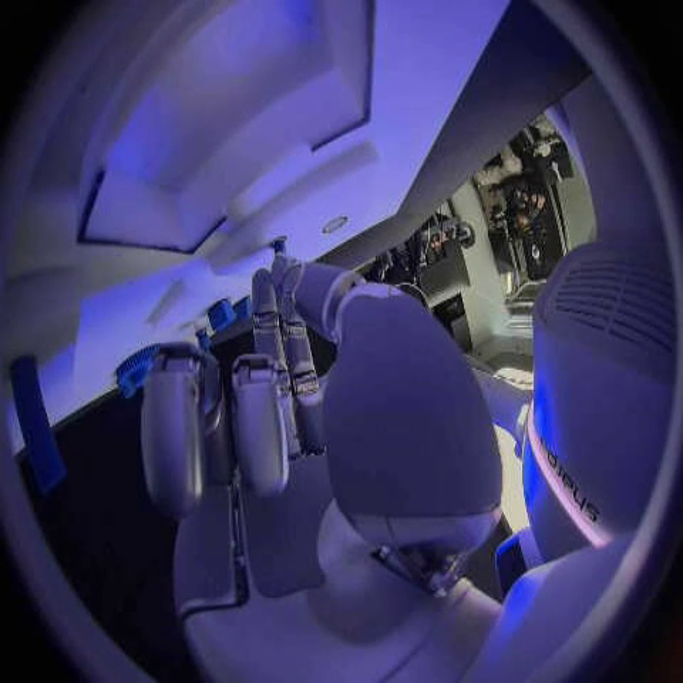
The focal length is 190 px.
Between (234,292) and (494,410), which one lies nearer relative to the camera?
(234,292)

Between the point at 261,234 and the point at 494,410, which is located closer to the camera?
the point at 261,234

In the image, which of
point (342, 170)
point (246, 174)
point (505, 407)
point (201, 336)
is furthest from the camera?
point (505, 407)

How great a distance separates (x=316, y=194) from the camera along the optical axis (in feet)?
0.310

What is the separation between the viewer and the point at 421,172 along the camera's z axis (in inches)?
5.51

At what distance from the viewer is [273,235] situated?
0.358ft

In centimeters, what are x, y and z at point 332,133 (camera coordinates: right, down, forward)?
(-0.2, -4.8, 4.3)

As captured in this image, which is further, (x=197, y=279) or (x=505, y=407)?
(x=505, y=407)

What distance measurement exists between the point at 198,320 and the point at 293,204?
0.137 m

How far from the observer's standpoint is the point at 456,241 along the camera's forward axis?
4.026 ft

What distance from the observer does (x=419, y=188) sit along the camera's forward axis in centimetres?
17.7

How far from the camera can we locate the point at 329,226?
0.493ft

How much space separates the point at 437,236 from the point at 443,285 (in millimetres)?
297

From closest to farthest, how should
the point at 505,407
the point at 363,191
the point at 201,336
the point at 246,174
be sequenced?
the point at 246,174 → the point at 363,191 → the point at 201,336 → the point at 505,407

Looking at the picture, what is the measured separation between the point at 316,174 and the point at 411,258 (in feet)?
2.264

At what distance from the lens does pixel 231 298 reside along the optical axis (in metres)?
0.163

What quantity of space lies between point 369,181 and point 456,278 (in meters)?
1.492

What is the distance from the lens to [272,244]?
0.119 meters

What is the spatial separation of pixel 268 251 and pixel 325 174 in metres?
0.062

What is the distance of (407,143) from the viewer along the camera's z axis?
0.088 m

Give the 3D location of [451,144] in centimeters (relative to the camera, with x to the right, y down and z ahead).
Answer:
(9.0, -12.4, 10.5)

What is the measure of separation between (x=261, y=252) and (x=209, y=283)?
4.1 cm

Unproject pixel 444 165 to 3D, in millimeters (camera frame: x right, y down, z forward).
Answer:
(105, -138, 141)
